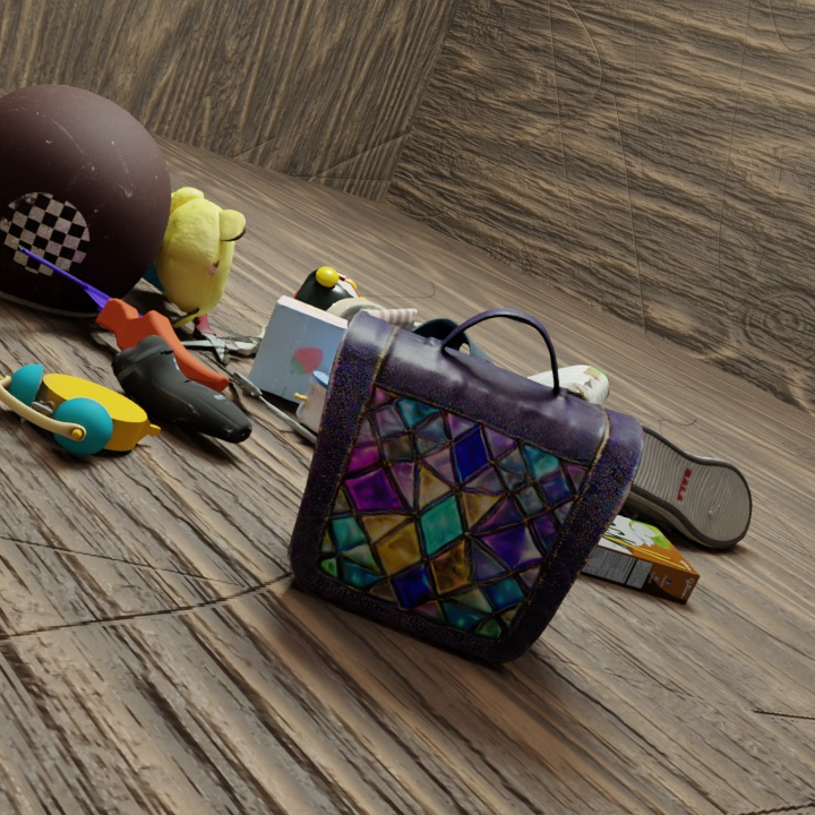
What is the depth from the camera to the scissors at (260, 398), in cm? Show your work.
Edge pixels: (222, 369), (315, 445)
Real size across the line of sight: about 11.6 cm
Size in the image = sqrt((315 - 222)^2 + (445 - 369)^2) = 120 px
Focal length: about 1040 px
Depth = focal length * real size / size in the image = 1040 * 11.6 / 120 = 100.5 cm
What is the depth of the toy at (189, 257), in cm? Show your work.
Edge pixels: (216, 204), (174, 324)
Real size across the line of sight: about 14.8 cm
Size in the image = sqrt((216 - 174)^2 + (324 - 204)^2) = 127 px
Depth = focal length * real size / size in the image = 1040 * 14.8 / 127 = 121.2 cm
